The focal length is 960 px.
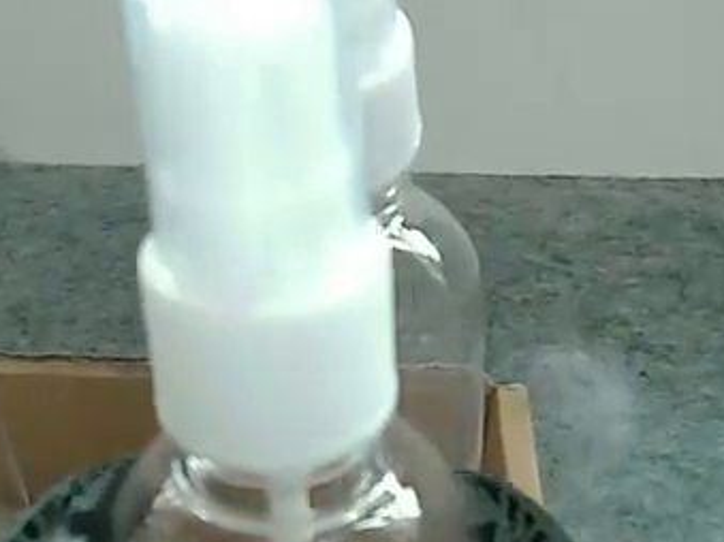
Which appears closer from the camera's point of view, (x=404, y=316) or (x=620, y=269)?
(x=404, y=316)

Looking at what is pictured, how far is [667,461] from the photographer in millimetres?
226

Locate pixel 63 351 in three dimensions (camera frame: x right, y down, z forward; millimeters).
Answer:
(-83, 22, 263)

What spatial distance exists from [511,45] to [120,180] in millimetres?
143

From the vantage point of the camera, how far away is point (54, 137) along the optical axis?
35.1 centimetres

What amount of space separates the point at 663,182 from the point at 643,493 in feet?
0.474

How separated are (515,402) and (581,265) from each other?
0.117m

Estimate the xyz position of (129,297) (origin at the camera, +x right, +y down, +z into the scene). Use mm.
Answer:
(-69, 8, 283)

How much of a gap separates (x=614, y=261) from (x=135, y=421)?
0.524 ft

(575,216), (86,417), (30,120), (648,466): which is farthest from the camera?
(30,120)

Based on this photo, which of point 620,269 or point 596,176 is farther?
point 596,176

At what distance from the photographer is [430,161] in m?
0.342

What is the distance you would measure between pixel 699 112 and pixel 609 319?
9.3 cm

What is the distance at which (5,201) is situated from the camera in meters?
0.331

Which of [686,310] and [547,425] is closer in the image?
[547,425]

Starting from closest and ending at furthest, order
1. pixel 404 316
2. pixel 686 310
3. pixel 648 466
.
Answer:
pixel 404 316 < pixel 648 466 < pixel 686 310

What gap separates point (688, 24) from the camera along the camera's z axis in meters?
0.308

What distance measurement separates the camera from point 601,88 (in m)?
0.322

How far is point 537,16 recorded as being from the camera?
1.018 ft

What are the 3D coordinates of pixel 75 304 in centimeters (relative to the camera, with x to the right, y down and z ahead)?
(-8.5, 1.0, 28.1)

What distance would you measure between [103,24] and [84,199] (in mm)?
60

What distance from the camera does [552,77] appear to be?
322 millimetres

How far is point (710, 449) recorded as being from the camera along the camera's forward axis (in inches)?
9.05
